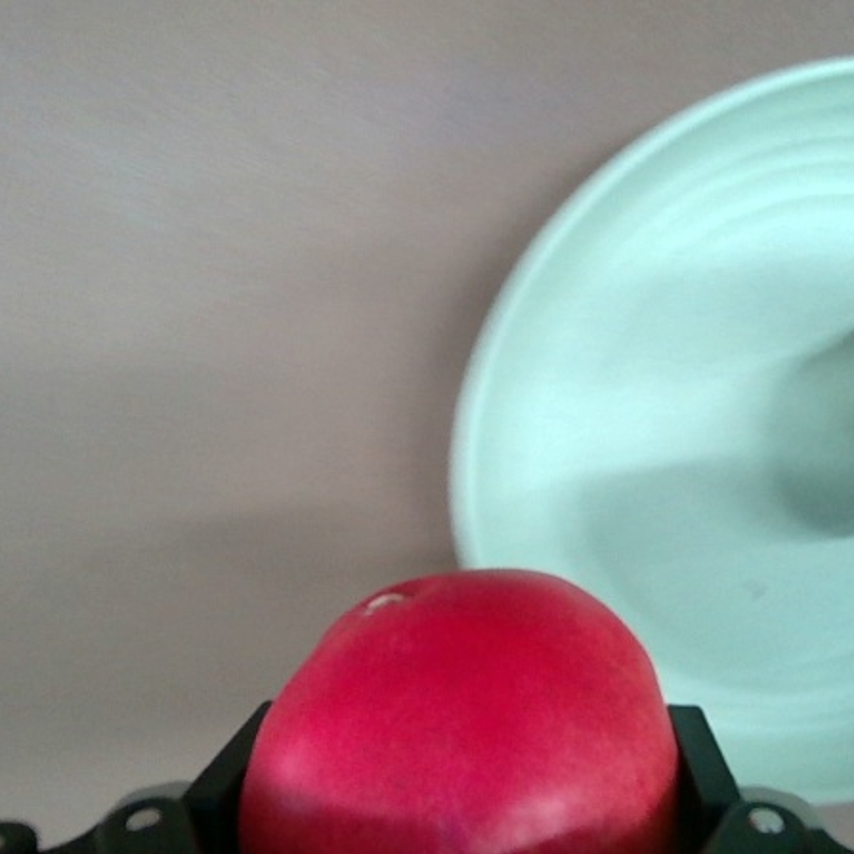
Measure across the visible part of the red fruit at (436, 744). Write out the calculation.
Physical span: about 6.9 cm
Edge pixels: (256, 744), (675, 744)
Span in the image = 675 - 256 = 419 px
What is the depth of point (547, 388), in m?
0.224
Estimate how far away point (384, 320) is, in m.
0.226
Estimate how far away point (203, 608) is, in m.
0.251
